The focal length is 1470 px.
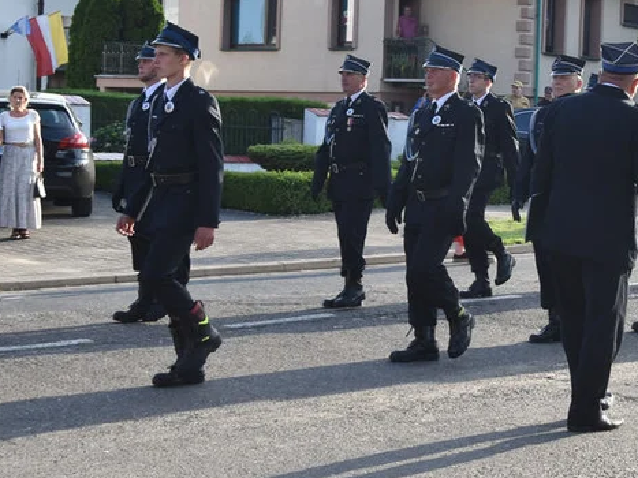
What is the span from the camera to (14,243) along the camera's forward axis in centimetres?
1567

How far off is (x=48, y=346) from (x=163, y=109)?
208 centimetres

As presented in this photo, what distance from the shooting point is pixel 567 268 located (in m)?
6.99

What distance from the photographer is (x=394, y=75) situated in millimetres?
36692

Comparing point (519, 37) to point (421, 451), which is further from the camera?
point (519, 37)

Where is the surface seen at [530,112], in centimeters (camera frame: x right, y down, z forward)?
(277, -166, 1914)

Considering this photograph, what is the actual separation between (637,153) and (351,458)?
201 cm

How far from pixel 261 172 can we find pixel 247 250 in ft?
14.3

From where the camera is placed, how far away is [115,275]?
1331 centimetres

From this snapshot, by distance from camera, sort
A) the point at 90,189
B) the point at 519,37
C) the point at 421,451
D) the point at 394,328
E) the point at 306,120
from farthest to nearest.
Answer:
the point at 519,37 > the point at 306,120 > the point at 90,189 > the point at 394,328 > the point at 421,451

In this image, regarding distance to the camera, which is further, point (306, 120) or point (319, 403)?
point (306, 120)

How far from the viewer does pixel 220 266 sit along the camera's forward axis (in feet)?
47.5

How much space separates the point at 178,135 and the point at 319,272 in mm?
6943

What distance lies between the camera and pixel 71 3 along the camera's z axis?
5579 cm

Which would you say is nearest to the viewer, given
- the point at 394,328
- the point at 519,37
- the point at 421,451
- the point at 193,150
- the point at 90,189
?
the point at 421,451

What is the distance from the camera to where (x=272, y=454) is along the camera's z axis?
638 centimetres

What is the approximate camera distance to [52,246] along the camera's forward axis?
15539mm

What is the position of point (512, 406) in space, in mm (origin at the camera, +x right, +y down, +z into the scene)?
(997, 862, 7559)

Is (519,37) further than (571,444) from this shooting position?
Yes

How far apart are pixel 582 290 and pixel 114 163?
51.3ft

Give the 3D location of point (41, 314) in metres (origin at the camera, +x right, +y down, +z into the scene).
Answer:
(-1.97, 0.54, 10.77)

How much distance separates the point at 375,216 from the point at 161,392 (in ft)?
43.4

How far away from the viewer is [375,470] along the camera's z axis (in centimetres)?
612
